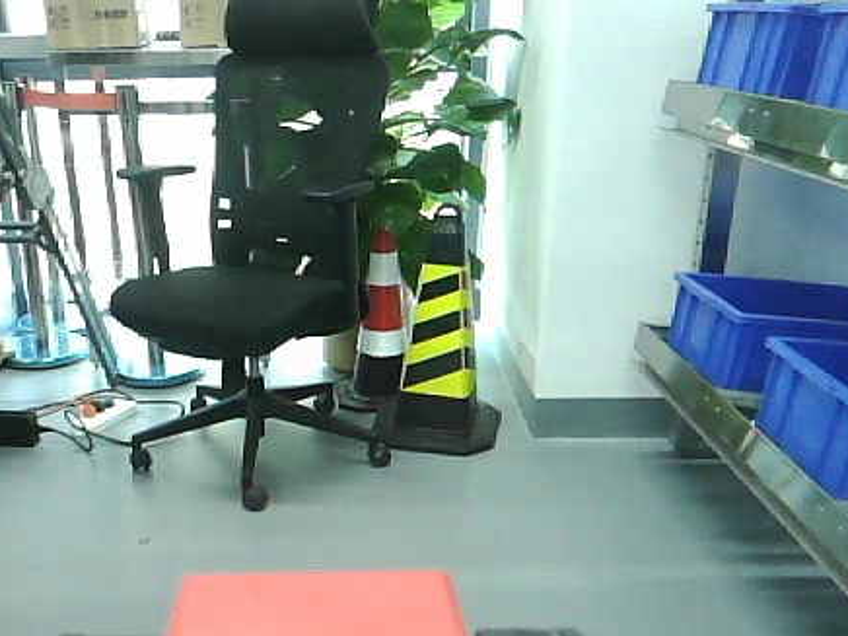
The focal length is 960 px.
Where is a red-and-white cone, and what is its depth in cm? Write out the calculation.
Pixel: (382, 339)
Opposite edges: (374, 397), (395, 245)
Size in the image = √((395 − 374)² + (397 − 245)²) = 153 px
Physical size ≈ 43.2 cm
Depth = focal length × physical size / size in the image = 960 × 43.2 / 153 = 271.1 cm
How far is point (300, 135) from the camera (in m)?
2.35
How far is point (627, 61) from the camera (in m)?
2.15
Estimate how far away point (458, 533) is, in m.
2.05
